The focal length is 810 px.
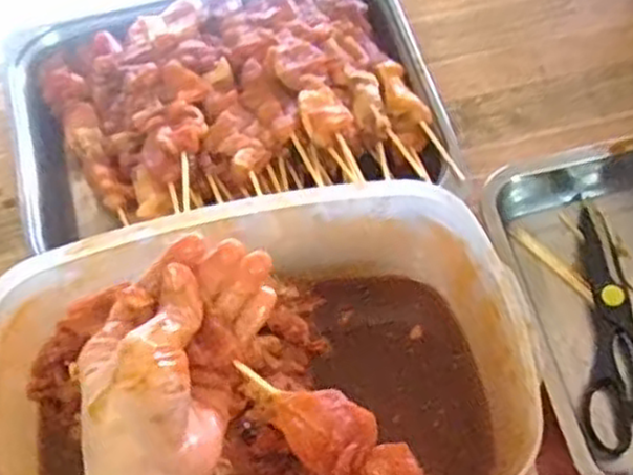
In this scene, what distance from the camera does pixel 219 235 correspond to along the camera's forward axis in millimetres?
502

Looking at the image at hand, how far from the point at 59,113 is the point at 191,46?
0.125 metres

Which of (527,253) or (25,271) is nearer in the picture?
(25,271)

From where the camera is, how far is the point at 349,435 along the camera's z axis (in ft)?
1.282

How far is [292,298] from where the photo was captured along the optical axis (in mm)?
574

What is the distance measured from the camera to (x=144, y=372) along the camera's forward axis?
36.7 centimetres

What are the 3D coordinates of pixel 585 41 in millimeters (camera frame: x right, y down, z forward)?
(239, -174, 707)

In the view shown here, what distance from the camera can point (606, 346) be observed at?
56.8 cm

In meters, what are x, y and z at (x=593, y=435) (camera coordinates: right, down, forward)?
(0.191, 0.136, 0.535)

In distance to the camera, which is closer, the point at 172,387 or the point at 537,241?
the point at 172,387

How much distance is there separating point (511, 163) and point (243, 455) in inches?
12.20

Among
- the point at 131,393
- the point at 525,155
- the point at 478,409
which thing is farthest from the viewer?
the point at 525,155

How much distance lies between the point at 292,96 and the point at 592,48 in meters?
0.286

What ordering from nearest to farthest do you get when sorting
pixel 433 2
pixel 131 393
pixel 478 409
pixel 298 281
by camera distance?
pixel 131 393
pixel 478 409
pixel 298 281
pixel 433 2

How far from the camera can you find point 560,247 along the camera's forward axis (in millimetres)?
612

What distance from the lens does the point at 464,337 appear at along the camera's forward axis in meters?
0.556

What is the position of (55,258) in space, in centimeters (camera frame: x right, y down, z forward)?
(-15.3, 1.3, 49.0)

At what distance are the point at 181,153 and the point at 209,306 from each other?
0.186 meters

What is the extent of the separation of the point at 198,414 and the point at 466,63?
438mm

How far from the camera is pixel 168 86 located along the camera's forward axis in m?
0.615

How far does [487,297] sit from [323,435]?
0.153 meters

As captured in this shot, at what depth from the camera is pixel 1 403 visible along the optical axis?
1.582ft

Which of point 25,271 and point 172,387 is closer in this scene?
point 172,387
